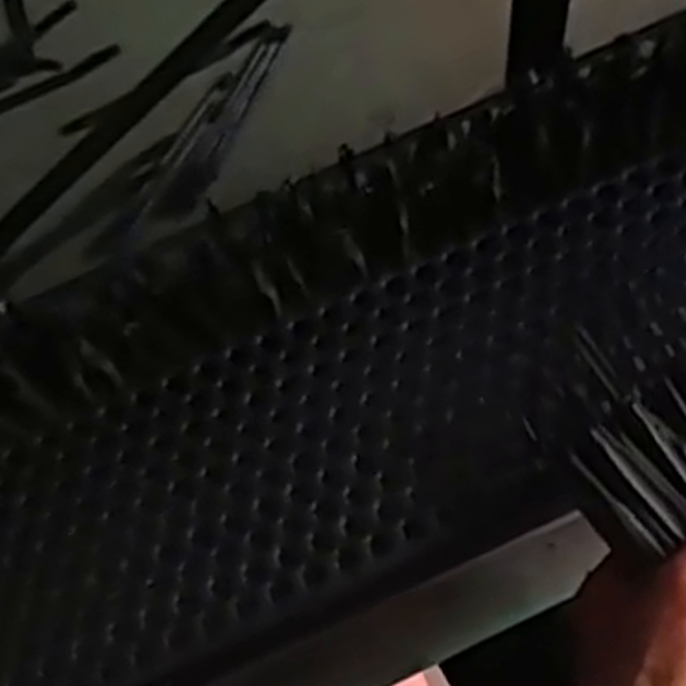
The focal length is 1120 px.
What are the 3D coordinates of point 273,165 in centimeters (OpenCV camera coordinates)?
(-3.0, -7.8, 50.1)

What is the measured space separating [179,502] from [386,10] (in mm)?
279

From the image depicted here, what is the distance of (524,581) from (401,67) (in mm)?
241

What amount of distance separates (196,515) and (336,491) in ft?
0.15

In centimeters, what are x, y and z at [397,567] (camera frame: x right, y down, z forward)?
(1.8, 7.3, 36.1)

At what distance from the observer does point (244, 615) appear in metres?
0.35

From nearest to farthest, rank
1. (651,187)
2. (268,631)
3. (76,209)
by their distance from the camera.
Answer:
(268,631), (651,187), (76,209)

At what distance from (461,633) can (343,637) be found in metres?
0.05

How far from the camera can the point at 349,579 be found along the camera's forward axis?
35.9cm

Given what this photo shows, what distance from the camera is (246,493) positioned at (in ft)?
1.21

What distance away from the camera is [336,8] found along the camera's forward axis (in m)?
0.54

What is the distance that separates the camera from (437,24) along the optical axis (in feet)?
1.75

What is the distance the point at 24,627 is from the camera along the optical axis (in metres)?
0.36

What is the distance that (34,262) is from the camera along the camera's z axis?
487 millimetres

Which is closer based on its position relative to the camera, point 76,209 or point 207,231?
point 207,231

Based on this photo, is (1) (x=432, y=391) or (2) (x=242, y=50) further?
(2) (x=242, y=50)

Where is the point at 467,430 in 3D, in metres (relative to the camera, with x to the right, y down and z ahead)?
(0.041, 0.029, 0.370)

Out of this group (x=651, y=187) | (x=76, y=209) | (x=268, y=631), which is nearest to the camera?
(x=268, y=631)

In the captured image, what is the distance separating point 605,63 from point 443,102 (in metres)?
0.15

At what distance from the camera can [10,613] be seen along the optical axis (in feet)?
1.20

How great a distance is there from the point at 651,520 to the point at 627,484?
1.3 cm

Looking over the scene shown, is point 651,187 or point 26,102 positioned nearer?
point 651,187

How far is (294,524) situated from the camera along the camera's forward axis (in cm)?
36.4
